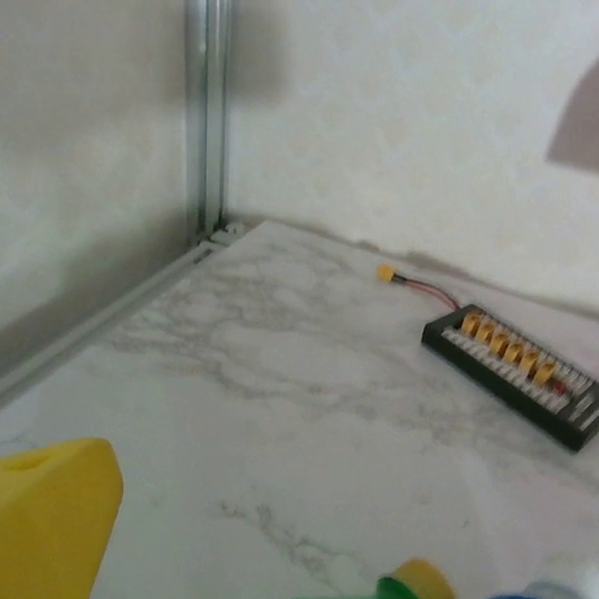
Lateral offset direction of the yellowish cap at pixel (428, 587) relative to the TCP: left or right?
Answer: right
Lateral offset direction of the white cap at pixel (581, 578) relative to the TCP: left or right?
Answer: right
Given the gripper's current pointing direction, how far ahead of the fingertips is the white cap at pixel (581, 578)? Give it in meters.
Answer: 0.062
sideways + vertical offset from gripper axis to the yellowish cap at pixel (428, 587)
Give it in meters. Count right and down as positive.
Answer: [0.022, 0.121]
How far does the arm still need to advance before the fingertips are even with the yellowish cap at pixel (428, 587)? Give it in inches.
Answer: 2.0
